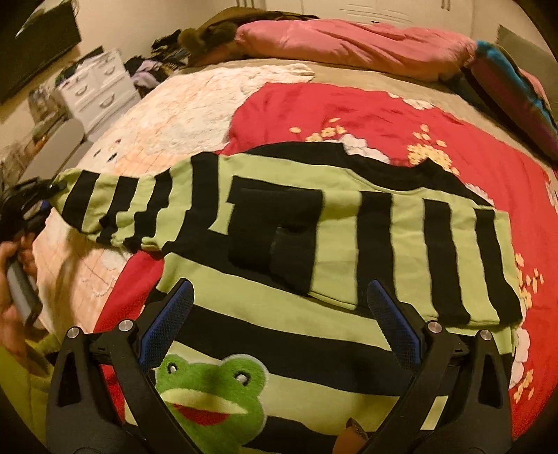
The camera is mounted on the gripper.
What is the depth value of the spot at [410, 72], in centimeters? 47.6 centimeters
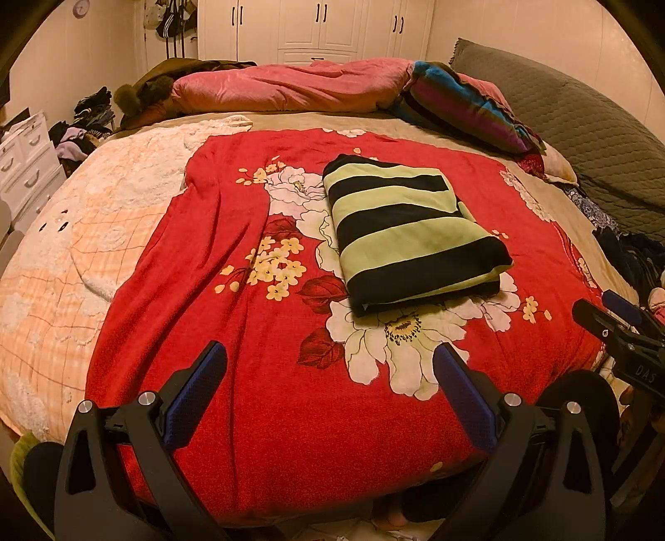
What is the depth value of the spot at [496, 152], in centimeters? 74.9 centimeters
